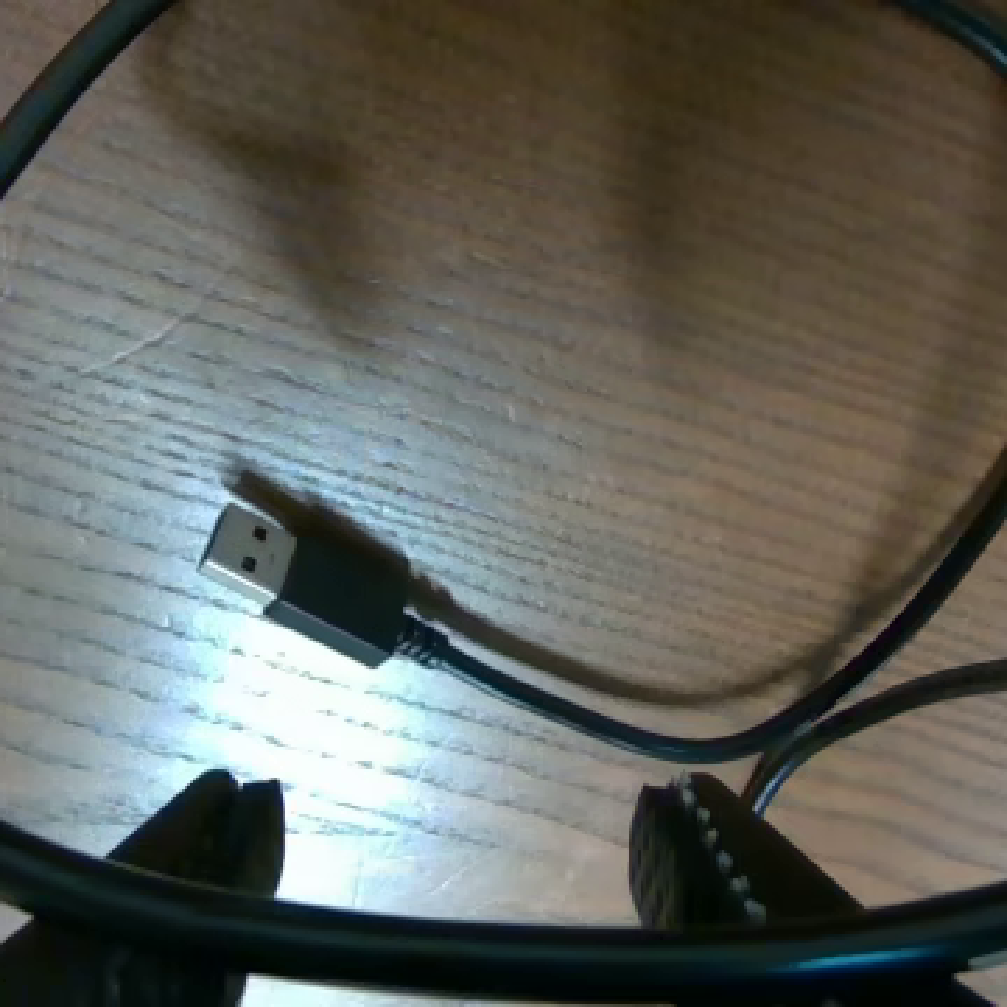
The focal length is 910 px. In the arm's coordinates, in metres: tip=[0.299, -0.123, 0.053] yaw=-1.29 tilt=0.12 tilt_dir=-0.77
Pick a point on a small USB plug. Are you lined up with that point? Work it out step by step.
Small USB plug: pixel (331, 588)
Spot straight below the gripper: (418, 559)
Gap right in the image ≈ -0.014 m
Gap up in the image ≈ -0.001 m
Image right, in the arm's axes = (cos(yaw), sin(yaw)) = (cos(-1.29), sin(-1.29)) = (0.277, -0.961)
Image up, in the arm's axes = (-sin(yaw), cos(yaw)) = (0.961, 0.277)
Move = gap right · image right + gap up · image up = -0.014 · (0.277, -0.961) + (-0.001) · (0.961, 0.277) = (-0.005, 0.013) m
Target = tip + move = (0.299, -0.123) + (-0.005, 0.013) = (0.294, -0.110) m
Distance to move = √((-0.005)² + 0.013²) = 0.014 m
Lined up (within 0.02 m)? 0.014 < 0.02, so yes
